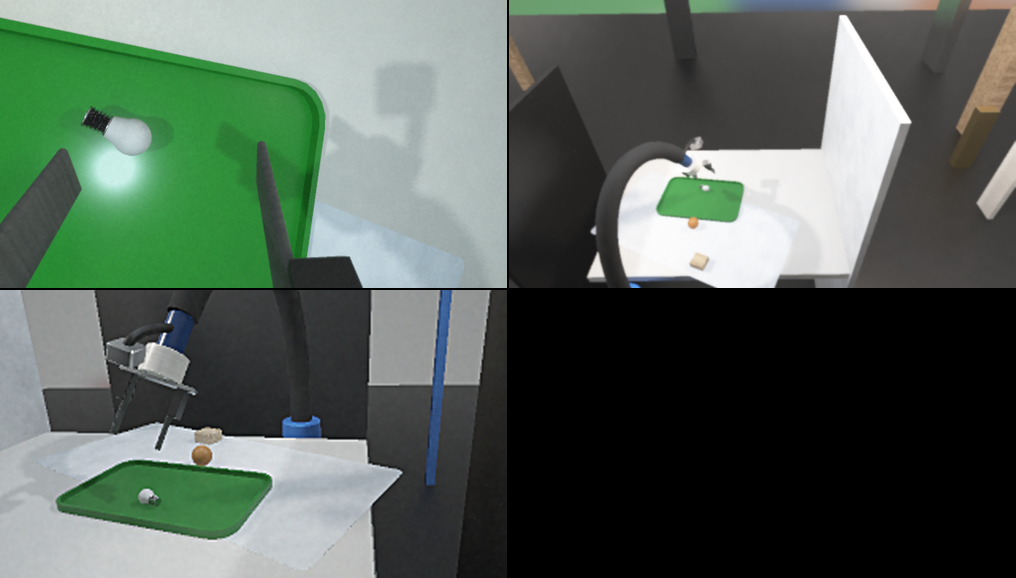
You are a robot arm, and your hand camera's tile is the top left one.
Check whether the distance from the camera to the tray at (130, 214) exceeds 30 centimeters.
no
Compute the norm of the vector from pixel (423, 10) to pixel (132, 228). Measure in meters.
0.320 meters
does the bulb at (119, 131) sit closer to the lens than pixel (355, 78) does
yes
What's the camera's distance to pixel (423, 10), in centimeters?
30.0 centimeters
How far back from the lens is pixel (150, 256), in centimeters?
21.0 centimeters
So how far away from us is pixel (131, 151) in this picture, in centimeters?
18.1 centimeters
